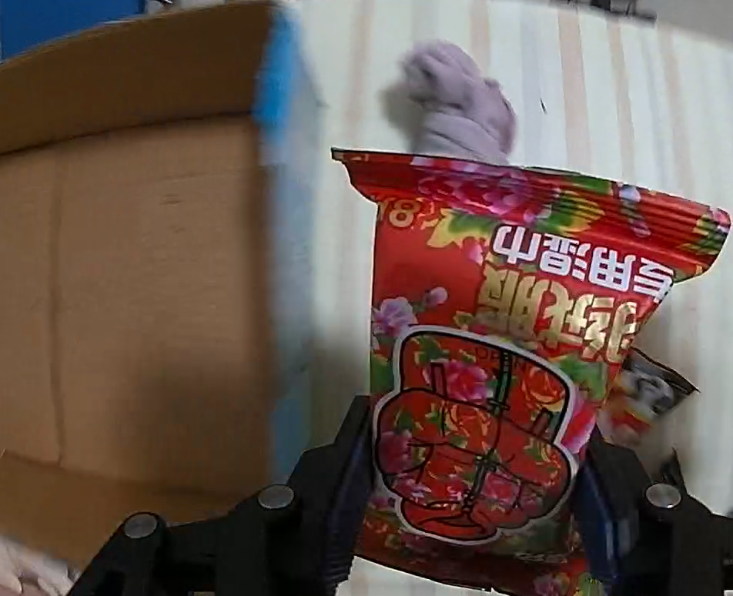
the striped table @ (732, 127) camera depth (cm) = 26.5
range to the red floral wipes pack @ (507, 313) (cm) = 8.2
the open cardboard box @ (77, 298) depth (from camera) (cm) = 29.7
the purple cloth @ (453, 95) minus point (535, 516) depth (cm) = 16.5
